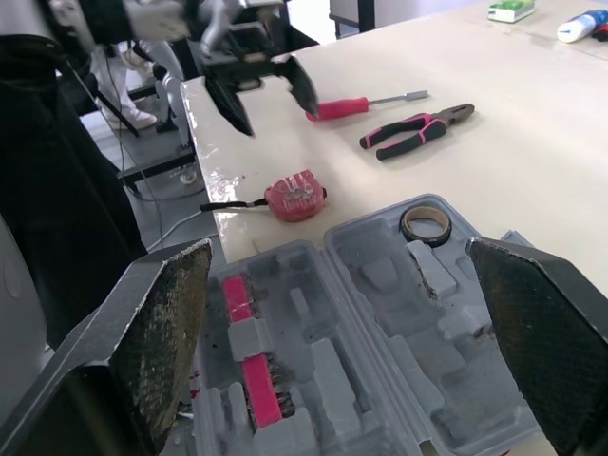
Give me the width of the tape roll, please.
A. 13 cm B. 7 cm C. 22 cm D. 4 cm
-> D. 4 cm
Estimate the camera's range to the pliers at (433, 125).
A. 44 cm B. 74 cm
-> A. 44 cm
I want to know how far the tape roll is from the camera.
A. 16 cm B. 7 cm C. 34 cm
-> C. 34 cm
